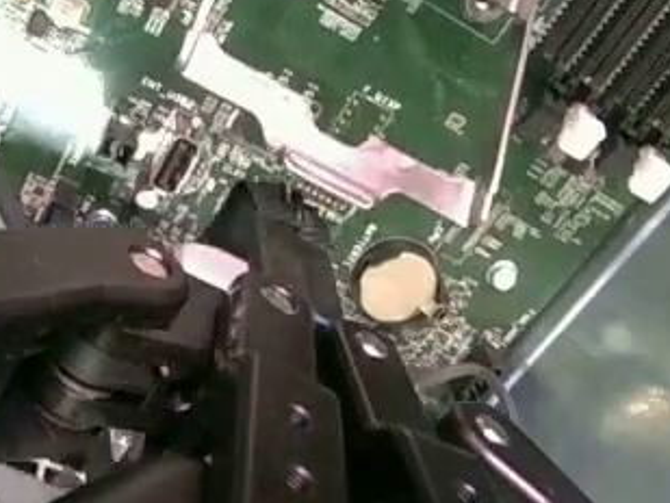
Query: Point (638,230) from point (354,44), distance? I need it in cm.
Result: 8
Query: depth from camera for point (129,159)
I need it in cm.
Result: 19
Query: What's the distance from my viewpoint to point (599,79)? I need it in cm.
Result: 20
Query: Estimate, in the real 3D scene, the distance from point (599,79) to point (345,226). I need it in cm.
Result: 6
Query: Estimate the distance that separates point (374,265) and point (96,89). I need it in cm.
Result: 8
Query: How far into the scene is point (354,44), counting from the camera? I need it in cm.
Result: 19
Query: At what distance from the camera does point (345,226) appear? I need it in cm.
Result: 21
